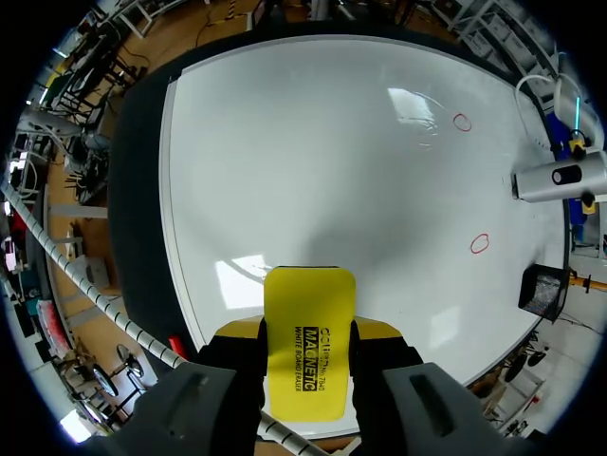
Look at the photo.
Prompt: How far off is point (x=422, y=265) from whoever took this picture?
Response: roughly 18 centimeters

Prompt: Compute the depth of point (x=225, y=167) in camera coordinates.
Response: roughly 18 centimeters

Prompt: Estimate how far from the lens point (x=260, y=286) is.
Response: roughly 18 centimeters

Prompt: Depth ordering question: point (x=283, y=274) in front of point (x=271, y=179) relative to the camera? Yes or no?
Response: yes

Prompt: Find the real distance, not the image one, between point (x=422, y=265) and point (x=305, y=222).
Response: roughly 13 centimeters

